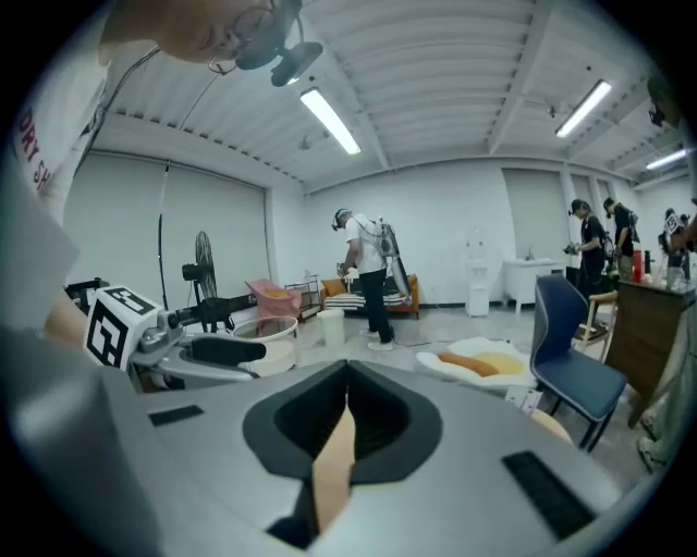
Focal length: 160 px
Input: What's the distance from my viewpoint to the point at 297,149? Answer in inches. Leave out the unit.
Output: 89.4
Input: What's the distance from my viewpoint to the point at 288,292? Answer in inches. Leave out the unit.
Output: 102.0
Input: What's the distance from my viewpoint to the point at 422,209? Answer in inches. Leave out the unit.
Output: 110.7
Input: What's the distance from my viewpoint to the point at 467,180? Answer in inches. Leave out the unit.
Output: 94.6
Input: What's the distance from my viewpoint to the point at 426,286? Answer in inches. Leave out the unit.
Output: 116.0
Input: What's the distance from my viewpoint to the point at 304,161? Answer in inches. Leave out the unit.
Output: 104.4
